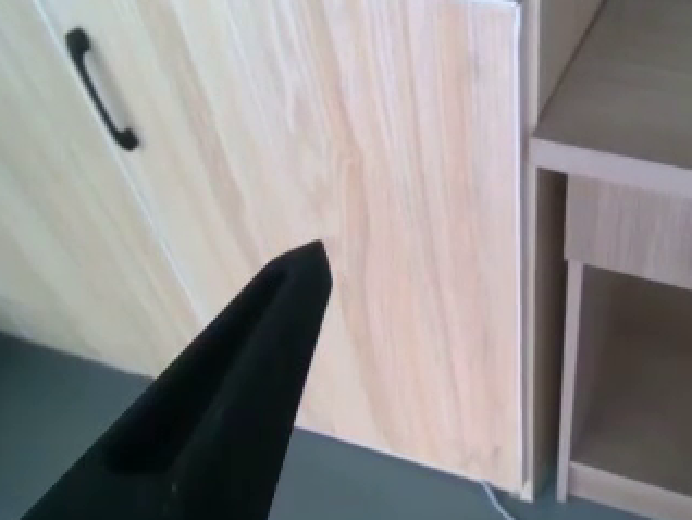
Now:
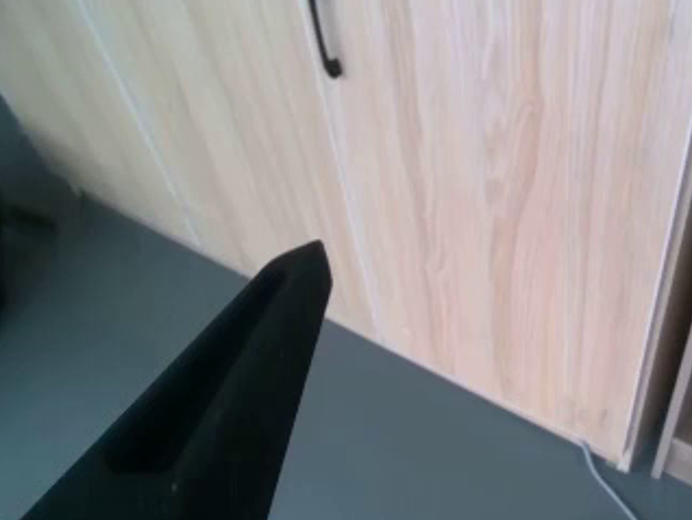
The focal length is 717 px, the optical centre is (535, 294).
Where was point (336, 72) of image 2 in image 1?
[130, 144]
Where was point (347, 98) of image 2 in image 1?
[149, 169]
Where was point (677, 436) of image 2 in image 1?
[574, 459]
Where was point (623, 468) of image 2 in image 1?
[527, 499]
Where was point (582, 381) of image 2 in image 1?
[465, 423]
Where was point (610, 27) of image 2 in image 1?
[412, 69]
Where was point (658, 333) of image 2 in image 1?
[531, 368]
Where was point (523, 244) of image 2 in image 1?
[374, 297]
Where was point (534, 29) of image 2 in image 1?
[333, 78]
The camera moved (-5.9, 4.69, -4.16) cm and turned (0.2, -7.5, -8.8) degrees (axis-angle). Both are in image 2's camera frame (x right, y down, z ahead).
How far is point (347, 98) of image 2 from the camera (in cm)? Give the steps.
Same point in image 1: (149, 169)
Lens distortion: small
With the camera's turn undone = (149, 169) rotated by (-0.2, 7.5, 8.8) degrees = (284, 131)
Disparity in x = 284 - 347 = -63 px
Pixels from centre = 284 - 535 = -251 px
Depth = (focal length * move right - pixels from centre * move ahead) / disparity = (717 * (-5.9) - (-251) * (-4.16)) / (-63) = (-4230.3 - 1044.16) / (-63) = -5274.46 / (-63) = 83.7 cm
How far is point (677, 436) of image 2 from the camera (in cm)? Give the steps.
Same point in image 1: (574, 459)
Lens distortion: small
With the camera's turn undone = (574, 459) rotated by (-0.2, 7.5, 8.8) degrees = (643, 475)
Disparity in y = 475 - 436 = 39 px
Pixels from centre = 475 - 294 = 181 px
Depth = (focal length * move down - pixels from centre * move ahead) / disparity = (717 * 4.69 - 181 * (-4.16)) / 39 = (3362.73 - (-752.96)) / 39 = 4115.69 / 39 = 105.5 cm
